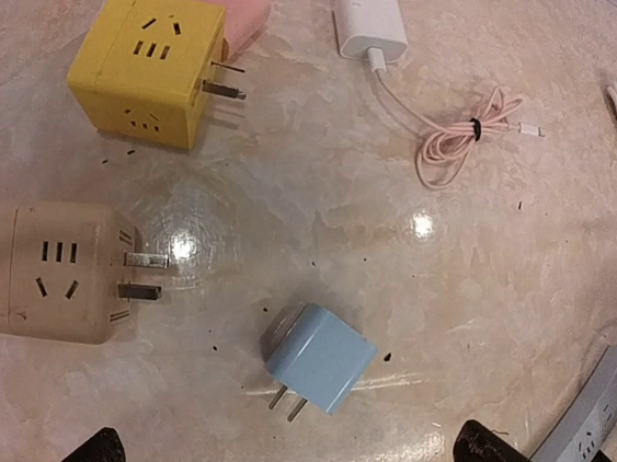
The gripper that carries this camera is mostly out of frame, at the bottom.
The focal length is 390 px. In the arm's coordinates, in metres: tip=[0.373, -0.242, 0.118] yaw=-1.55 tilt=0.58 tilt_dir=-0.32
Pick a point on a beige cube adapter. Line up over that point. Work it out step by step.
Beige cube adapter: at (61, 258)
Going straight down, the gripper lands at: (244, 373)
Error right in the picture ~ -0.077 m
Error up in the picture ~ 0.057 m
Picture right, in the arm's axes = (cos(yaw), sin(yaw)) = (cos(-1.55), sin(-1.55)) = (0.021, -1.000)
Picture up, in the arm's axes = (-sin(yaw), cos(yaw)) = (1.000, 0.021)
Move = error right * picture right + error up * picture up = -0.077 * (0.021, -1.000) + 0.057 * (1.000, 0.021) = (0.055, 0.078) m
New position = tip + move = (0.373, -0.242) + (0.055, 0.078) = (0.428, -0.164) m
Length of the move = sqrt(0.055**2 + 0.078**2) = 0.095 m
Lined up to begin with (within 0.02 m)? 0.095 >= 0.02, so no
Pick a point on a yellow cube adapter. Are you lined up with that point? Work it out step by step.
Yellow cube adapter: at (147, 60)
Going straight down, the gripper lands at: (244, 373)
Error right in the picture ~ -0.047 m
Error up in the picture ~ 0.141 m
Picture right, in the arm's axes = (cos(yaw), sin(yaw)) = (cos(-1.55), sin(-1.55)) = (0.021, -1.000)
Picture up, in the arm's axes = (-sin(yaw), cos(yaw)) = (1.000, 0.021)
Move = error right * picture right + error up * picture up = -0.047 * (0.021, -1.000) + 0.141 * (1.000, 0.021) = (0.140, 0.050) m
New position = tip + move = (0.373, -0.242) + (0.140, 0.050) = (0.513, -0.192) m
Length of the move = sqrt(0.140**2 + 0.050**2) = 0.149 m
Lined up (within 0.02 m)? 0.149 >= 0.02, so no
